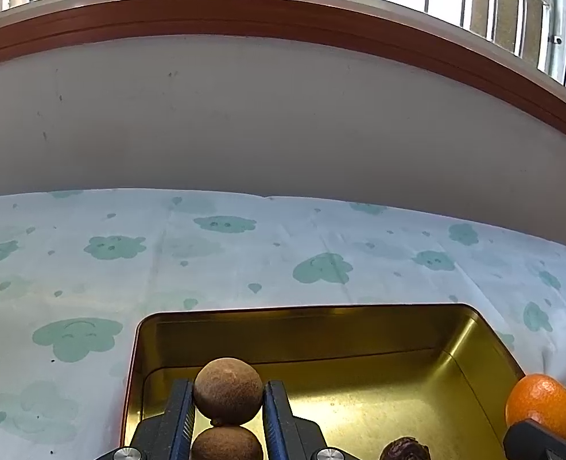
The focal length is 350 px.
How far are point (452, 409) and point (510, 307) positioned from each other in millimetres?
196

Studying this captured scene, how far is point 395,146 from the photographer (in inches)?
22.82

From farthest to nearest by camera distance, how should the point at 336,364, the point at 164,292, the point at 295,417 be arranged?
the point at 164,292 > the point at 336,364 > the point at 295,417

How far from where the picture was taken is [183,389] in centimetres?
10.1

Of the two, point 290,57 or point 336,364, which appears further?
point 290,57

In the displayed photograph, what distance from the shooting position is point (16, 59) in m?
0.429

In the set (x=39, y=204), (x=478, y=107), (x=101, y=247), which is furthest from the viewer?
(x=478, y=107)

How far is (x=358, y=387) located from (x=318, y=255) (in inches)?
6.40

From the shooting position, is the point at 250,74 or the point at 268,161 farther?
the point at 268,161

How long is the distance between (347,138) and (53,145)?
0.500 m

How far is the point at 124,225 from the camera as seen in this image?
0.362 m

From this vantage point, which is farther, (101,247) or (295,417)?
(101,247)

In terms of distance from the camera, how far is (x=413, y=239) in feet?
1.430

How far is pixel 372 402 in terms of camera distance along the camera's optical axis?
20.7 centimetres

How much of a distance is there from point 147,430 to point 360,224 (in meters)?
0.389

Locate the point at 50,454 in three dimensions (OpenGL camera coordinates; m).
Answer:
(-0.125, -0.119, -0.132)

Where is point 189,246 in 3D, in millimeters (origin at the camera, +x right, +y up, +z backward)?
(-92, -15, -341)

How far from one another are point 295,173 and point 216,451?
524 millimetres

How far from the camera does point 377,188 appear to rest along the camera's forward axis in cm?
61.2

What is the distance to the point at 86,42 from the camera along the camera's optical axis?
44.2 cm

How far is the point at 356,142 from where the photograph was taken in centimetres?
57.2

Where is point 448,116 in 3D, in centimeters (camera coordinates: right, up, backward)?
(29.6, 21.1, -56.1)

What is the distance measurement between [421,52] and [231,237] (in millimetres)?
443
